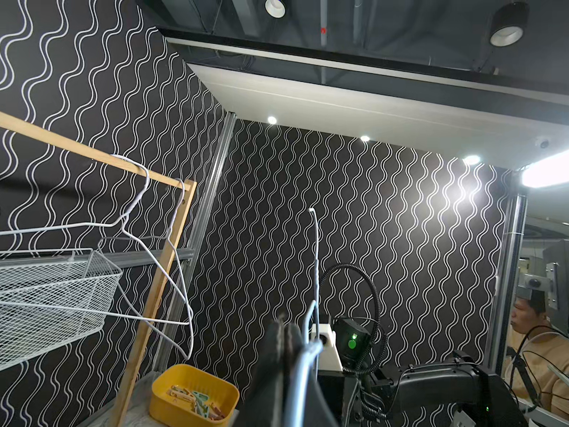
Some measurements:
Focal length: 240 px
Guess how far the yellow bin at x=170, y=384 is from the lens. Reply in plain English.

Maybe 0.785 metres.

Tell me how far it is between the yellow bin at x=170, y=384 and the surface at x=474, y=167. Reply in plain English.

My estimate is 1.176 metres.

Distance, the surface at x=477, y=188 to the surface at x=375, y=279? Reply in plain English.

Approximately 0.425 metres.

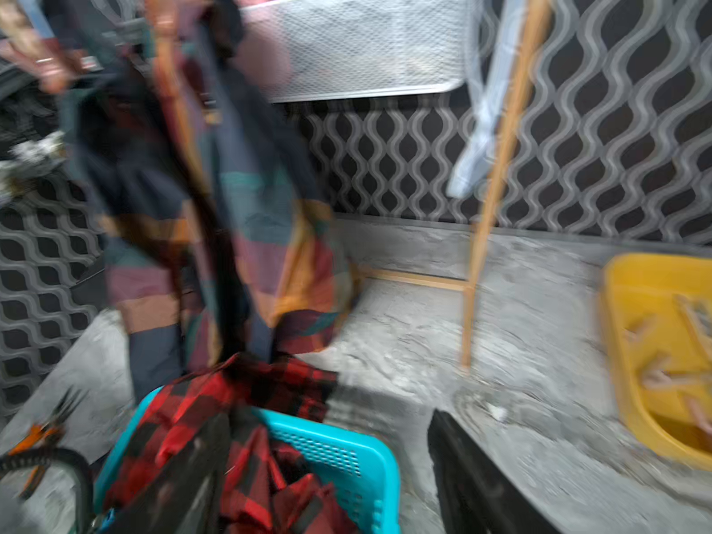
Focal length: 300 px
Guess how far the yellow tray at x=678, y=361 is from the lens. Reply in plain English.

Maybe 0.430 metres.

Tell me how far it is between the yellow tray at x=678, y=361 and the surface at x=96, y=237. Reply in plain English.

My estimate is 1.091 metres.

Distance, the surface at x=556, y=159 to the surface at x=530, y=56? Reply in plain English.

Approximately 0.335 metres.

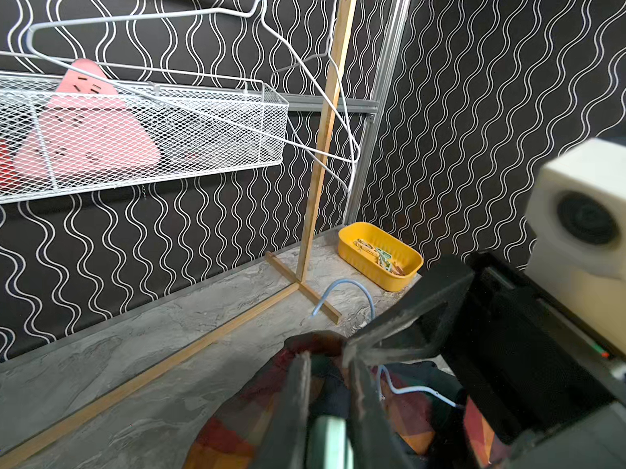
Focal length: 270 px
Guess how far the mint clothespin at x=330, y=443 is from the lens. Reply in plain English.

Maybe 0.065 metres.

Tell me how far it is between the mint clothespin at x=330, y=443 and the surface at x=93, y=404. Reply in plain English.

My estimate is 0.515 metres.

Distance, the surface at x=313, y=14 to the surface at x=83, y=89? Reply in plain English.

Approximately 0.464 metres.

